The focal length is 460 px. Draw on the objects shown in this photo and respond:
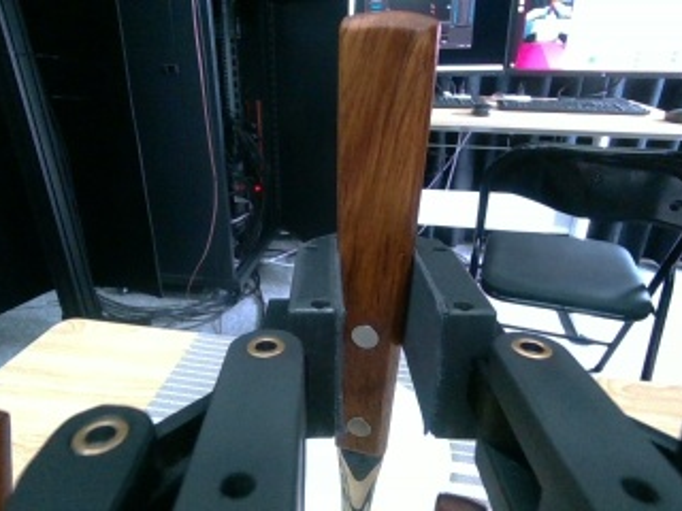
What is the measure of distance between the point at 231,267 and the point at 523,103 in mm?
1170

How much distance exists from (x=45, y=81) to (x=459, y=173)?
1.477 m

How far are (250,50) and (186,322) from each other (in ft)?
3.804

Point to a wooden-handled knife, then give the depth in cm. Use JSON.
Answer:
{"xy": [384, 160], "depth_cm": 8.2}

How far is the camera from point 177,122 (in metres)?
1.451

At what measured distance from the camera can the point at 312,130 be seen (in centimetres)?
199.3

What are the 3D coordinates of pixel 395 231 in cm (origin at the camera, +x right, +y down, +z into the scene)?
(1.0, -0.5, 8.6)

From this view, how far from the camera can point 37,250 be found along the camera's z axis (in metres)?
1.467

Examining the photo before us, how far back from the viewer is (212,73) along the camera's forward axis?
1393mm

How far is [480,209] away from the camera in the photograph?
1.106m

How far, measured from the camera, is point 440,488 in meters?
0.385

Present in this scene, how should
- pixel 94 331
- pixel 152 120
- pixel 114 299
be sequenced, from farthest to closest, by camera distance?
pixel 114 299 > pixel 152 120 > pixel 94 331

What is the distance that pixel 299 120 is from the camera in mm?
1997

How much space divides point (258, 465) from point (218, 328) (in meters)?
1.672

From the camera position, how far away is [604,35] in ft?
4.833

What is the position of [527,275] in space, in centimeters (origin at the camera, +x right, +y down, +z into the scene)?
(44.9, 4.9, 113.2)

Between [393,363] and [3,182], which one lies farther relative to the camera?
[3,182]

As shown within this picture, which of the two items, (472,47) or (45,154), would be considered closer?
(45,154)
